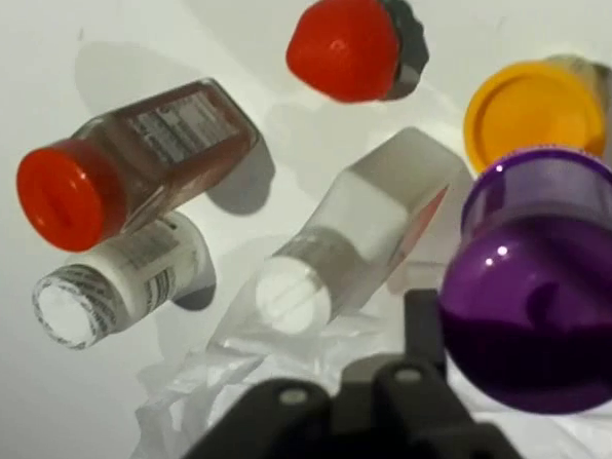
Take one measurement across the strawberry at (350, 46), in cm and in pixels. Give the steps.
True span ≈ 4.5 cm
Edge pixels: (289, 46), (399, 46)
Span in pixels = 399 − 289 = 110 px
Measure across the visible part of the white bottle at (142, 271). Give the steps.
True span ≈ 9.1 cm
Edge pixels: (39, 320), (204, 243)
Span in pixels = √((204 − 39)² + (320 − 243)²) = 182 px
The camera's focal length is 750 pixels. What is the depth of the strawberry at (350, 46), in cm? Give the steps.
Depth = focal length × true span / span in pixels = 750 × 4.5 / 110 = 30.7 cm
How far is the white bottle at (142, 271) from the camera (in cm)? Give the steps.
Depth = focal length × true span / span in pixels = 750 × 9.1 / 182 = 37.5 cm
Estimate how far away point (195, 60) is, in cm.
37.7
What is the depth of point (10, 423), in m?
0.58
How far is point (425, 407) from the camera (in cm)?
11.6
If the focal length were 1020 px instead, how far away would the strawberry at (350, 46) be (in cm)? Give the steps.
Depth = focal length × true span / span in pixels = 1020 × 4.5 / 110 = 41.7 cm
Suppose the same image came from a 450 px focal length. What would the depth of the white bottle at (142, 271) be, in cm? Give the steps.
Depth = focal length × true span / span in pixels = 450 × 9.1 / 182 = 22.5 cm
